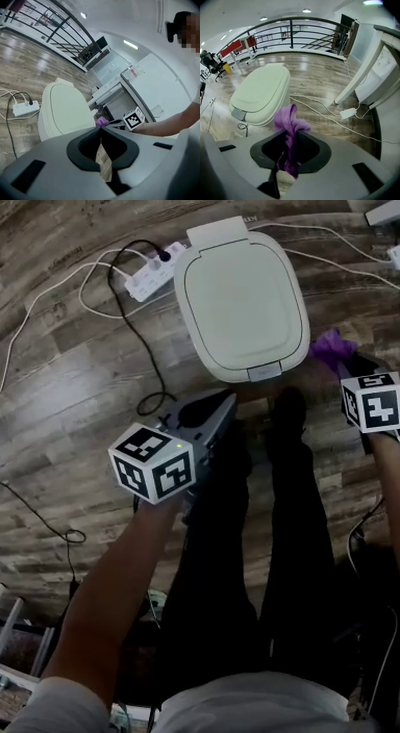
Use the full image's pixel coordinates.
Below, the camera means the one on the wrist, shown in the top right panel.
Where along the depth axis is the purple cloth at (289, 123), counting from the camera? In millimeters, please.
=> 105 mm.
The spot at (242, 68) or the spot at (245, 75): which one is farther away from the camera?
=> The spot at (242, 68).
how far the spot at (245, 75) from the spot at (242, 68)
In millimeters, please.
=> 616 mm.
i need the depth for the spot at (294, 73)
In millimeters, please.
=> 875 mm.
